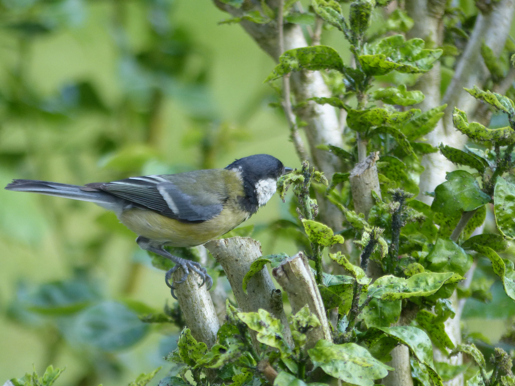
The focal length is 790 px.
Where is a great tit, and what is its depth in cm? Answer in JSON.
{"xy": [178, 204], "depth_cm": 36.6}
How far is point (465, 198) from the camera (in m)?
0.243
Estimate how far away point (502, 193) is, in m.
0.237
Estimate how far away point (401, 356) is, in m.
0.242
